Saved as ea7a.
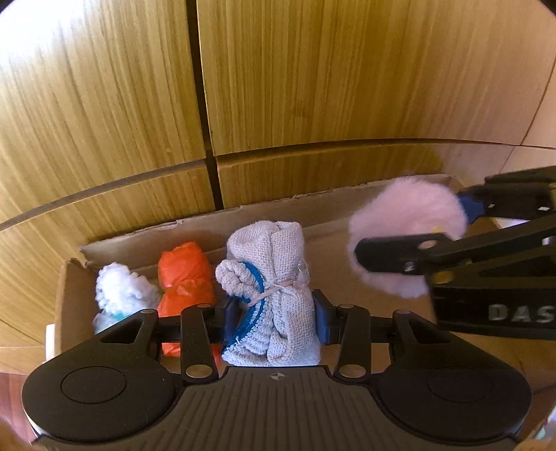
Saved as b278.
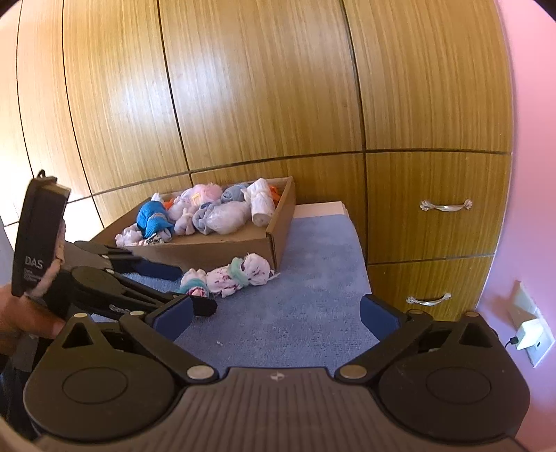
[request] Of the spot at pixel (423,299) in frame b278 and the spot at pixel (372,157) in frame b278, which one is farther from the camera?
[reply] the spot at pixel (423,299) in frame b278
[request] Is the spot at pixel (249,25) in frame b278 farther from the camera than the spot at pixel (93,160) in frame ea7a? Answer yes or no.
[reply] yes
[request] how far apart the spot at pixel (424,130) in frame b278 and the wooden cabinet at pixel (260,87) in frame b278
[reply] 28.4 cm
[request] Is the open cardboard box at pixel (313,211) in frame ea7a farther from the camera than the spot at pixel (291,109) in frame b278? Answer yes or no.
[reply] no
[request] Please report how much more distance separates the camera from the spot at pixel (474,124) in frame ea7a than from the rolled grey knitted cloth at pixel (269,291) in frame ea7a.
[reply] 8.4 cm
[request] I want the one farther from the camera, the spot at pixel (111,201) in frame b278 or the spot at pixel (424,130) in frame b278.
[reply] the spot at pixel (111,201) in frame b278
